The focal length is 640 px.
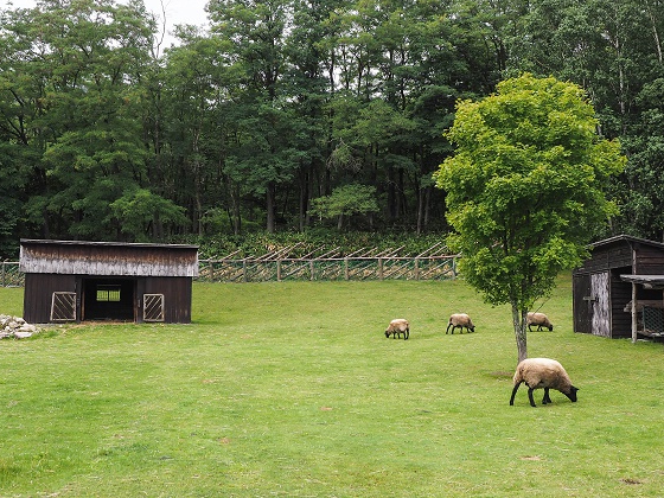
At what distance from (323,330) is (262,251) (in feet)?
84.8

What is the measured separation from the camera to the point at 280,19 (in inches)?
2719

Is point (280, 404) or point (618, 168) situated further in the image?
point (618, 168)

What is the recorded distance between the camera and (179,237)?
68.5 metres

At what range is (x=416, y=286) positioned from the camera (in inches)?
1885

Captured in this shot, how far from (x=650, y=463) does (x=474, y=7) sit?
6065cm

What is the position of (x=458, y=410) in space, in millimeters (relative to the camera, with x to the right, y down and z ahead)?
(3091, 3965, 15986)

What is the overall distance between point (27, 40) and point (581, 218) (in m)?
61.4

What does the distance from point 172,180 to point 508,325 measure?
148 ft

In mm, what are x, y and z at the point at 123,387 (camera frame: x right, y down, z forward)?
(-6192, 4104, 19025)

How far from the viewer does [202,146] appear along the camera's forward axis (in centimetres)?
6859

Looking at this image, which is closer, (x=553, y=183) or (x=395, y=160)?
(x=553, y=183)

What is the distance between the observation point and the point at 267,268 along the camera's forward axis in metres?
52.4

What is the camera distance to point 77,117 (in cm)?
6239

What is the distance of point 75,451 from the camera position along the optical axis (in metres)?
12.4

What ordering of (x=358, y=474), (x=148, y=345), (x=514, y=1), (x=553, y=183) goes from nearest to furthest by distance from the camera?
(x=358, y=474), (x=553, y=183), (x=148, y=345), (x=514, y=1)

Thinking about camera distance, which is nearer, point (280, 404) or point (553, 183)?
point (280, 404)

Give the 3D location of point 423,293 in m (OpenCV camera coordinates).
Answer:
(6.39, 3.09, 45.16)

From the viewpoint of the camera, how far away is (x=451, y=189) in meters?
21.9

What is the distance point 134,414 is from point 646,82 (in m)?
47.4

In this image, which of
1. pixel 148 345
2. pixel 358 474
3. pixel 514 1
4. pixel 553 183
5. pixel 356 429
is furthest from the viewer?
pixel 514 1

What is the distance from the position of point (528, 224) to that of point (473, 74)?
49250 mm

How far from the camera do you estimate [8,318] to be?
103ft
